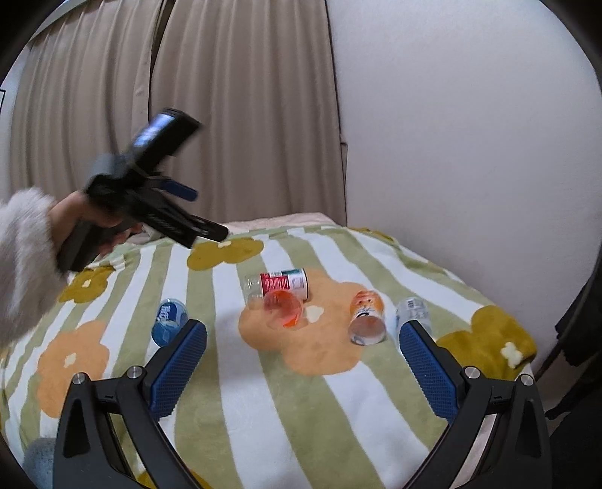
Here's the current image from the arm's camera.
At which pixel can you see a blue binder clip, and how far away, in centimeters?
There isn't a blue binder clip in this view.
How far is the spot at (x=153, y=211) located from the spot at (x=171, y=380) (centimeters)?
Approx. 18.7 cm
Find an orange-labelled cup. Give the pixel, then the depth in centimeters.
(x=366, y=318), 31.7 cm
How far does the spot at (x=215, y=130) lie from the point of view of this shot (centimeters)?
Approx. 88.5 cm
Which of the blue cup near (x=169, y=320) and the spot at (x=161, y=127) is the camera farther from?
The blue cup near (x=169, y=320)
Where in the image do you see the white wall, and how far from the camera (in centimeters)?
(x=470, y=151), 46.4 cm
